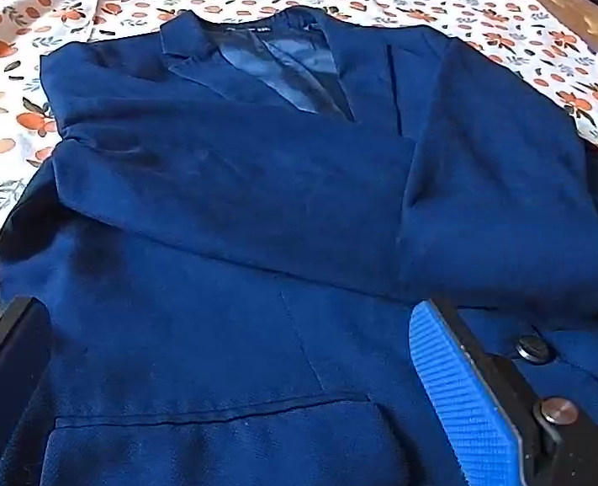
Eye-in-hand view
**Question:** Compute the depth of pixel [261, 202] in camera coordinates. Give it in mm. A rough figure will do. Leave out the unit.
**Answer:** 289

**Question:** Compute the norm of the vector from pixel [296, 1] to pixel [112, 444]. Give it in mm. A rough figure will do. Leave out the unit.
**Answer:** 614

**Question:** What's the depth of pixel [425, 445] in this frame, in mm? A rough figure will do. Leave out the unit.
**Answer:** 183

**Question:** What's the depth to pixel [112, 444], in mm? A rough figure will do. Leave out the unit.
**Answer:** 163

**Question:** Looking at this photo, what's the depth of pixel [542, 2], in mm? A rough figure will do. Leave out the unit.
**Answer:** 706

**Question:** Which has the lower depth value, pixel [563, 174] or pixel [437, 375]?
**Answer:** pixel [437, 375]

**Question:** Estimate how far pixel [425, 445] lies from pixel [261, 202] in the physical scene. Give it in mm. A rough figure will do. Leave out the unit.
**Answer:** 162

